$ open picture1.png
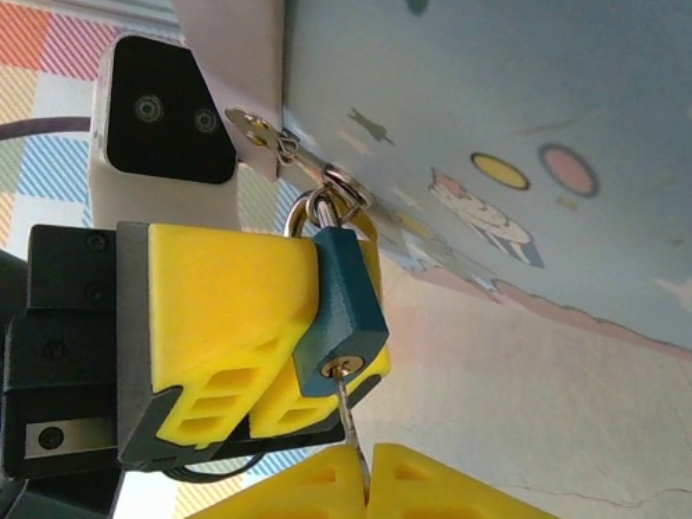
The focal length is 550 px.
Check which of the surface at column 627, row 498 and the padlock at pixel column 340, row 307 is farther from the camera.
the surface at column 627, row 498
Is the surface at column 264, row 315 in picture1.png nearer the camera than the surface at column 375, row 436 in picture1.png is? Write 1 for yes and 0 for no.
1
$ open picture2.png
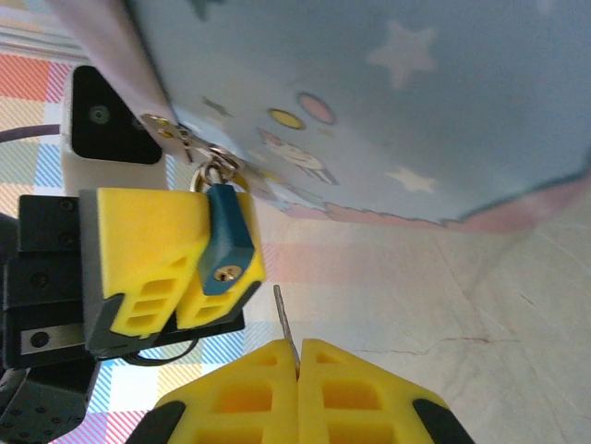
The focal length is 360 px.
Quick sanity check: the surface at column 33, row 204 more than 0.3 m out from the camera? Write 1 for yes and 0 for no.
0
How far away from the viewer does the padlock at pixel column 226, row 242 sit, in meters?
about 0.100 m
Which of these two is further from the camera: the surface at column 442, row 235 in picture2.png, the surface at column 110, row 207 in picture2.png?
the surface at column 442, row 235 in picture2.png
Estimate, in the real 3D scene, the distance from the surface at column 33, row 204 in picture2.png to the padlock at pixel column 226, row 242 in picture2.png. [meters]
about 0.098 m
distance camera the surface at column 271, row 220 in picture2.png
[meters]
about 0.522 m
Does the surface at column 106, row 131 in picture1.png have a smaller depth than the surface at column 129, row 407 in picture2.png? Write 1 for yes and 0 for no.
1
